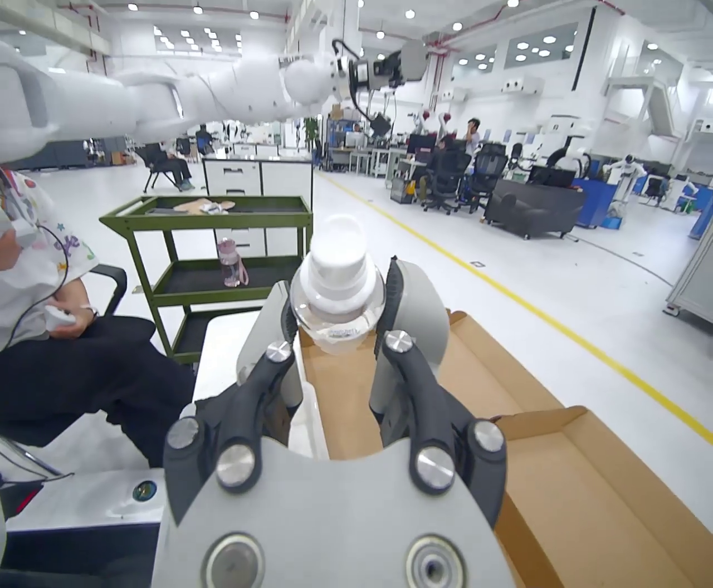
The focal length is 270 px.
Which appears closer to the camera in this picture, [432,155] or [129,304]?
[129,304]

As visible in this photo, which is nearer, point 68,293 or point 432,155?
point 68,293

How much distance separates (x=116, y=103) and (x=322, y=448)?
0.611 meters

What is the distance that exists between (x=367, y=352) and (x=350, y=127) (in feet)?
22.130

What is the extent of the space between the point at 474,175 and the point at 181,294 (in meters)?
4.612

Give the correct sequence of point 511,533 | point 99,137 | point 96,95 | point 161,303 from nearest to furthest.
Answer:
1. point 511,533
2. point 96,95
3. point 99,137
4. point 161,303

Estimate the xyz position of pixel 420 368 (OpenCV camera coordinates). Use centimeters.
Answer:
(2.2, 2.7, 8.1)

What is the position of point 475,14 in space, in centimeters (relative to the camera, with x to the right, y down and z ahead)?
(277.7, -577.1, 524.0)

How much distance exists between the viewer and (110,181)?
4.388 meters

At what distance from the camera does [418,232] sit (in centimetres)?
336.5

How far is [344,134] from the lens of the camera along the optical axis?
6193 mm

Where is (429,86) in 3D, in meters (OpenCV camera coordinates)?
(2.014, -4.855, 6.341)

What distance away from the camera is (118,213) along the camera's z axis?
933 mm

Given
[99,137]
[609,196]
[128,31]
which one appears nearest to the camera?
[99,137]

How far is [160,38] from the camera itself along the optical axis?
5.630 meters

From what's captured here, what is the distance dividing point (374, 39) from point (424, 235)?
19.735 ft

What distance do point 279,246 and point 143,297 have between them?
1.012 metres

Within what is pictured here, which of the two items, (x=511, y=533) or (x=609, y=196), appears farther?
(x=609, y=196)

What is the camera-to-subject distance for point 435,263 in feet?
8.467

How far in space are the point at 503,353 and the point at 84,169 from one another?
758.4 centimetres

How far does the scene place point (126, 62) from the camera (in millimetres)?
5650

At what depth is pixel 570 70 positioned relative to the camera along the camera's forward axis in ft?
14.717

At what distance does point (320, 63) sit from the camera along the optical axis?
51.0 centimetres
